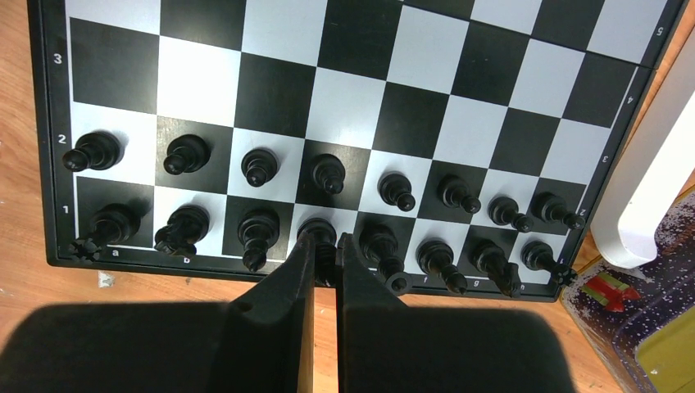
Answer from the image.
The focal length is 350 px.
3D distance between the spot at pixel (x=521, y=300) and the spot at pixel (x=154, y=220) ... 8.3 inches
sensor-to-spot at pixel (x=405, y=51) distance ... 6.1 inches
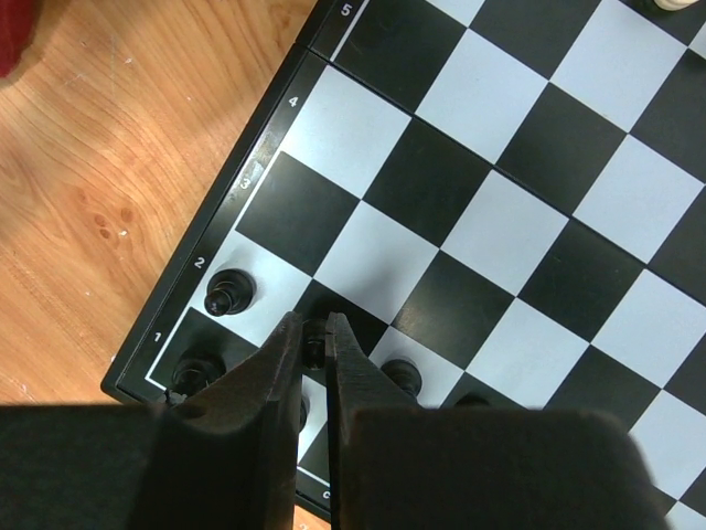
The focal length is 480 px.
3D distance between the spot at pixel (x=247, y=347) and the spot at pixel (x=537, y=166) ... 4.6 inches
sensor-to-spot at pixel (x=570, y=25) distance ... 6.0 inches
